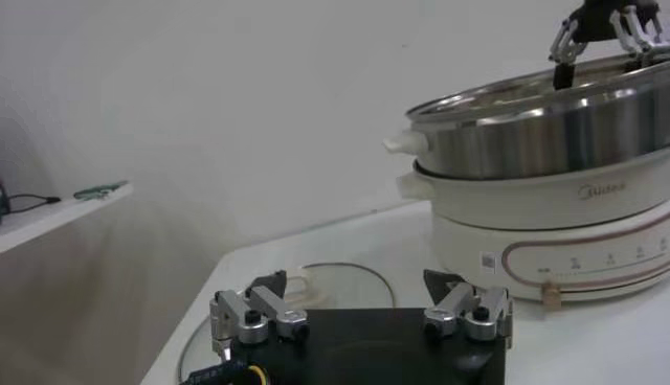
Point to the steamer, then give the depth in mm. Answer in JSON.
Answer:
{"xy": [545, 131], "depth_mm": 297}

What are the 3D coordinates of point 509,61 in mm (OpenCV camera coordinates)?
(347, -273, 692)

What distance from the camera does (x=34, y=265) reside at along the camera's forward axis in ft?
2.536

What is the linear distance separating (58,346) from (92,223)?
341 millimetres

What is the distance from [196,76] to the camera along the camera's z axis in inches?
26.91

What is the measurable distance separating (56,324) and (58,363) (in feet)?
0.356

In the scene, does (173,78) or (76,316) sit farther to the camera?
(76,316)

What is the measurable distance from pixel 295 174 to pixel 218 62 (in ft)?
0.887

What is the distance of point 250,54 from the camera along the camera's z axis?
0.677m

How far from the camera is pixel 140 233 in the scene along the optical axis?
765 mm

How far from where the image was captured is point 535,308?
0.363m

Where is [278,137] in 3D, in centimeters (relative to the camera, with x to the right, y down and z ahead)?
(-12.4, -12.2, 72.2)

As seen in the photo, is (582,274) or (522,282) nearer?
(582,274)

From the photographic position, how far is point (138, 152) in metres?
0.718

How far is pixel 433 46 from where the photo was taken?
0.682m

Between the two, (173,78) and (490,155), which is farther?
(173,78)

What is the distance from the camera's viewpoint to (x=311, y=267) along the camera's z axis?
0.589 m

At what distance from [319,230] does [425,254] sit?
27.8cm
